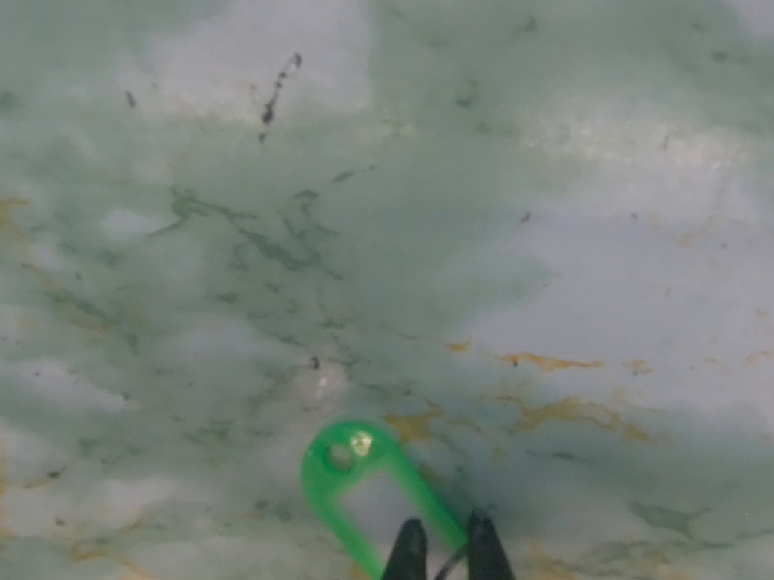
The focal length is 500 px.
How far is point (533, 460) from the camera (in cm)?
10.0
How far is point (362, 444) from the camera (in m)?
0.100
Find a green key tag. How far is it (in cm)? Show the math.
Position in the image: (366, 491)
Opposite edges: (336, 536), (417, 472)
Apparent span = √((417 − 336)² + (536 − 472)²) = 103 px
Real span ≈ 2.3 cm
Distance from the camera = focal length × real span / apparent span = 500 × 2.3 / 103 = 11.2 cm
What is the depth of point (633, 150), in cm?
8.4
